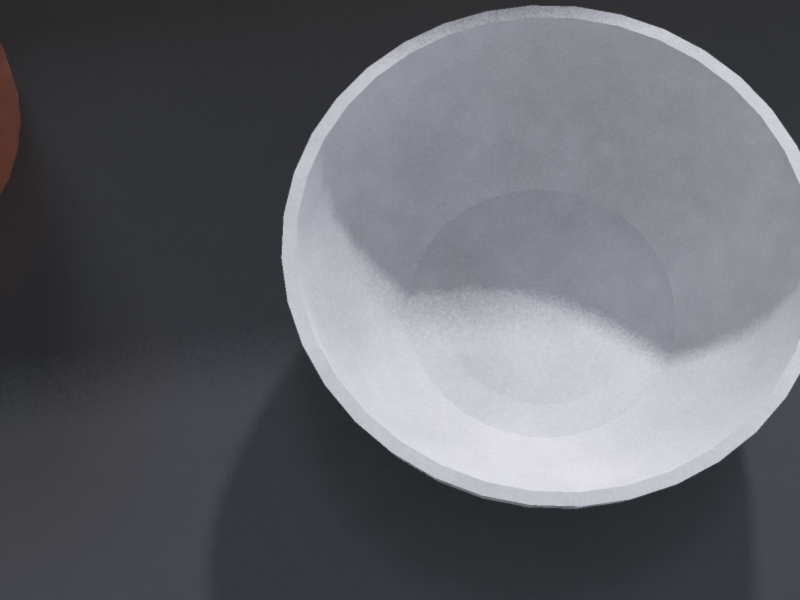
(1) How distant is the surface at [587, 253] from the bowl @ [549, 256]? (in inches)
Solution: around 0.4 inches
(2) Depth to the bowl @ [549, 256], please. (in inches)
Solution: around 18.7 inches
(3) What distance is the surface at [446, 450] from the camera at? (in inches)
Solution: around 17.4 inches
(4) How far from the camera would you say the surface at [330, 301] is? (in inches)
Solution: around 17.6 inches
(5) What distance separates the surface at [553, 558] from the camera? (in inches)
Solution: around 17.7 inches
